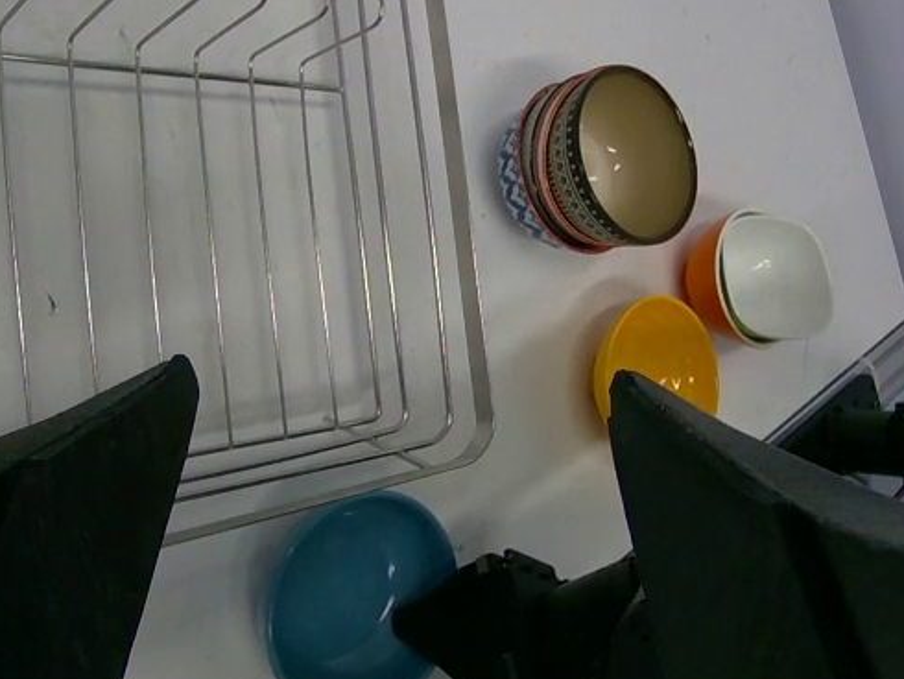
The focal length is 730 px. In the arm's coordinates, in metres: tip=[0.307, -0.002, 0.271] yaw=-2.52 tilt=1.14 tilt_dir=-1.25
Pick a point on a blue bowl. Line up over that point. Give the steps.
Blue bowl: at (364, 556)
Going straight down, the gripper lands at: (137, 402)
Gap right in the picture ≈ 0.132 m
Gap up in the picture ≈ -0.085 m
Picture right, in the arm's axes = (cos(yaw), sin(yaw)) = (cos(-2.52), sin(-2.52)) = (-0.813, -0.582)
Picture up, in the arm's axes = (-sin(yaw), cos(yaw)) = (0.582, -0.813)
Move = gap right × picture right + gap up × picture up = 0.132 × (-0.813, -0.582) + (-0.085) × (0.582, -0.813) = (-0.157, -0.008) m
Target = tip + move = (0.307, -0.002) + (-0.157, -0.008) = (0.150, -0.010) m
Distance to move = √((-0.157)² + (-0.008)²) = 0.157 m
Lined up before the move (within 0.02 m)? 0.157 ≥ 0.02, so no
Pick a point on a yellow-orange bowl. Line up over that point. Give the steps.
Yellow-orange bowl: at (659, 340)
Going straight down, the gripper lands at: (137, 402)
Gap right in the picture ≈ 0.373 m
Gap up in the picture ≈ 0.057 m
Picture right, in the arm's axes = (cos(yaw), sin(yaw)) = (cos(-2.52), sin(-2.52)) = (-0.813, -0.582)
Picture up, in the arm's axes = (-sin(yaw), cos(yaw)) = (0.582, -0.813)
Move = gap right × picture right + gap up × picture up = 0.373 × (-0.813, -0.582) + 0.057 × (0.582, -0.813) = (-0.270, -0.263) m
Target = tip + move = (0.307, -0.002) + (-0.270, -0.263) = (0.037, -0.265) m
Distance to move = √((-0.270)² + (-0.263)²) = 0.377 m
Lined up before the move (within 0.02 m)? 0.377 ≥ 0.02, so no
